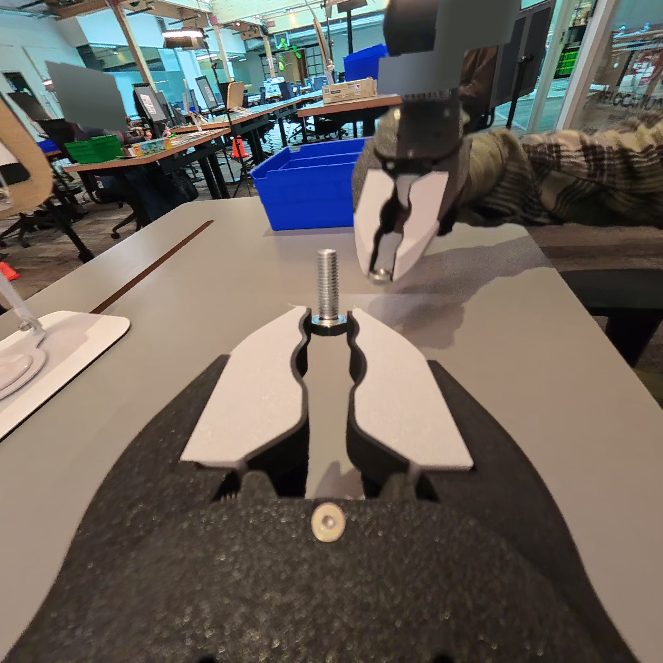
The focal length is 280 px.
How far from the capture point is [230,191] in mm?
3744

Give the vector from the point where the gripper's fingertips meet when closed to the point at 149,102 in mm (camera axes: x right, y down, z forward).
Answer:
(-1778, -2229, 2578)

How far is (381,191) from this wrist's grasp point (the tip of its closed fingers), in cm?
14.9

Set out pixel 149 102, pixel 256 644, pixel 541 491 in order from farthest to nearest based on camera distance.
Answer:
pixel 149 102, pixel 541 491, pixel 256 644

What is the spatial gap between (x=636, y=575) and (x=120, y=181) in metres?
2.863

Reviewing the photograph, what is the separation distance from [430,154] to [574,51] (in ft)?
19.208

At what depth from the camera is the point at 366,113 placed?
4.890 ft

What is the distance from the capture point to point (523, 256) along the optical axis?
358mm

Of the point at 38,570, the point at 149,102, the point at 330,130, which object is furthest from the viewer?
the point at 149,102

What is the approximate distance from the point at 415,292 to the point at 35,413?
0.406 metres

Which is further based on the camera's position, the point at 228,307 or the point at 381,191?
the point at 228,307

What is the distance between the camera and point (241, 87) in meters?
3.028

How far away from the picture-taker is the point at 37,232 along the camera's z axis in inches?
133.76

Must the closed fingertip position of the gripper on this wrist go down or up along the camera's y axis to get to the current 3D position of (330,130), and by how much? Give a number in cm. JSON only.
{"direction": "up", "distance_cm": 119.2}

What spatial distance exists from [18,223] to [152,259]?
14.405 feet

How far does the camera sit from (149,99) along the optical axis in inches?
107.30

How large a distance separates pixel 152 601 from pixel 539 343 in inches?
11.78

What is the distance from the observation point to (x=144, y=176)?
2.489m

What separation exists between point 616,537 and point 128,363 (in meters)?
0.407

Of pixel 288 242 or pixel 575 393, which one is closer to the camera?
pixel 575 393

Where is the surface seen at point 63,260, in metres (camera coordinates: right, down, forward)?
(-2.522, -0.665, 2.619)

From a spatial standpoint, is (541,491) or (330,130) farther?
(330,130)

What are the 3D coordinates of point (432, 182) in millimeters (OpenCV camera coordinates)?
(81, -120, 223)

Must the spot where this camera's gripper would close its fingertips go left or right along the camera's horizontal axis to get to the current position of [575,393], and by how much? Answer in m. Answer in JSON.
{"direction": "right", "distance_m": 0.185}

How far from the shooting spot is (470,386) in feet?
0.740

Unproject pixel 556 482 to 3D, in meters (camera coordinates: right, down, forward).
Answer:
(0.136, 0.092, 0.169)

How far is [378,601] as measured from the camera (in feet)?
0.134
